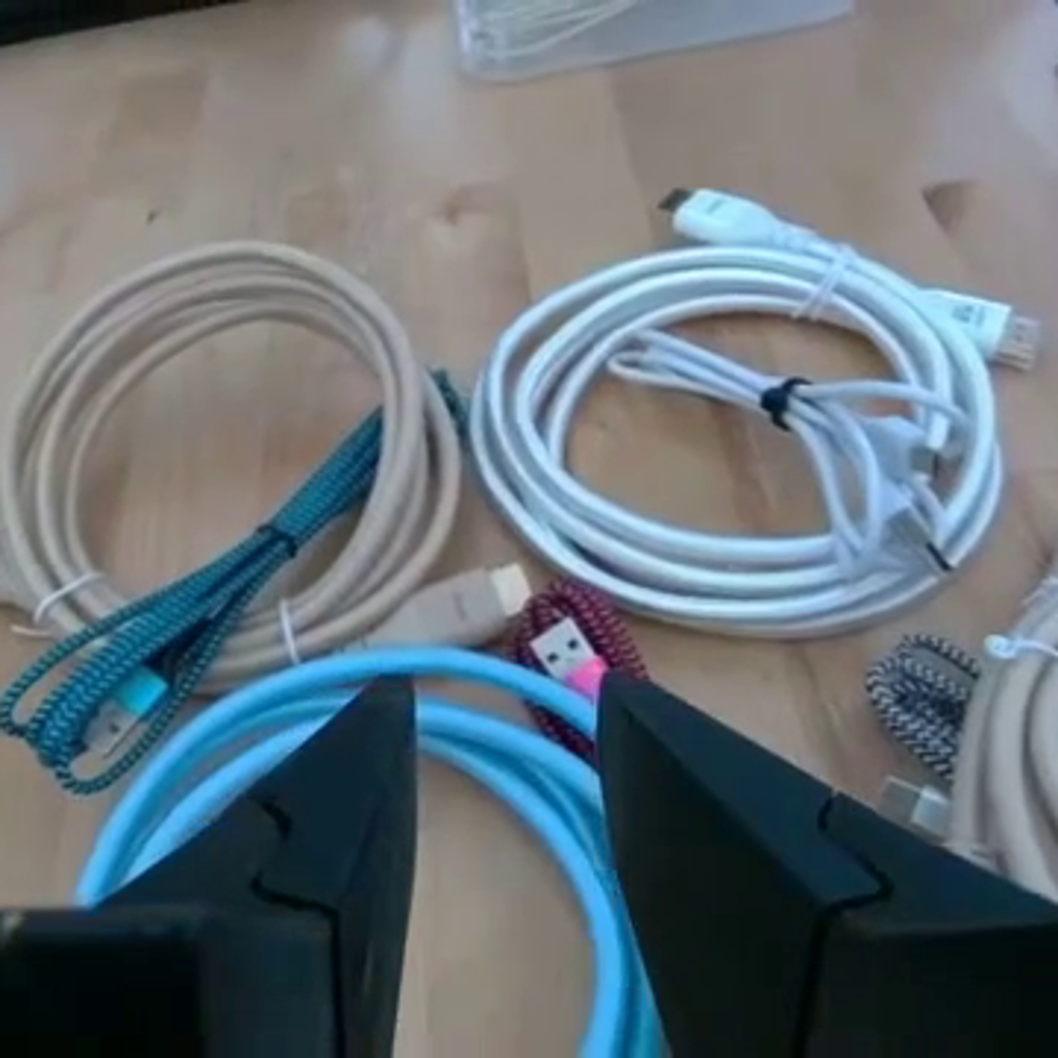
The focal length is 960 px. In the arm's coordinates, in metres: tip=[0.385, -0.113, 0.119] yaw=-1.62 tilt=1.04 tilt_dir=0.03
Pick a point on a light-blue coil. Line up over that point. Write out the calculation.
Light-blue coil: at (512, 771)
Where the gripper would land: (534, 993)
Error right in the image ≈ -0.001 m
Error up in the image ≈ 0.044 m
Image right, in the arm's axes = (cos(yaw), sin(yaw)) = (cos(-1.62), sin(-1.62)) = (-0.049, -0.999)
Image up, in the arm's axes = (-sin(yaw), cos(yaw)) = (0.999, -0.049)
Move = error right · image right + error up · image up = -0.001 · (-0.049, -0.999) + 0.044 · (0.999, -0.049) = (0.044, -0.001) m
Target = tip + move = (0.385, -0.113) + (0.044, -0.001) = (0.429, -0.114) m
Distance to move = √(0.044² + (-0.001)²) = 0.044 m
Lined up before the move (within 0.02 m)? 0.044 ≥ 0.02, so no
